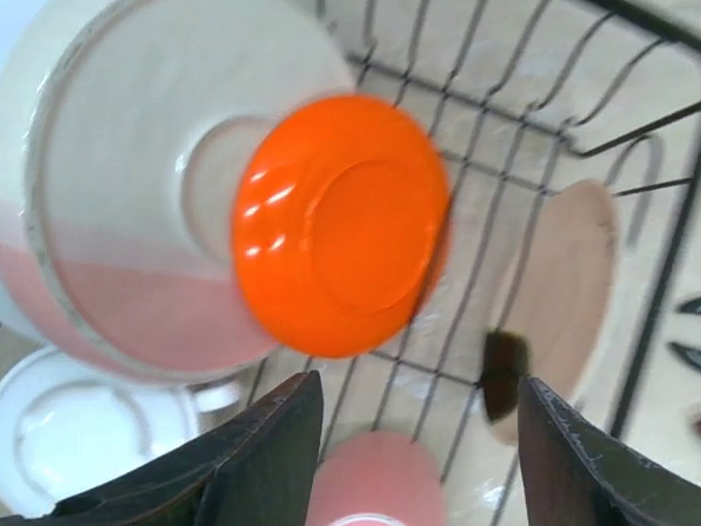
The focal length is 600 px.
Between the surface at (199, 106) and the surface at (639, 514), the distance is 10.3 inches.
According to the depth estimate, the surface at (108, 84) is 9.9 inches from the camera.
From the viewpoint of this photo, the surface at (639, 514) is 2.4 inches away.
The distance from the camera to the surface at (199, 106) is 11.1 inches.
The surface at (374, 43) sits 15.8 inches from the camera.
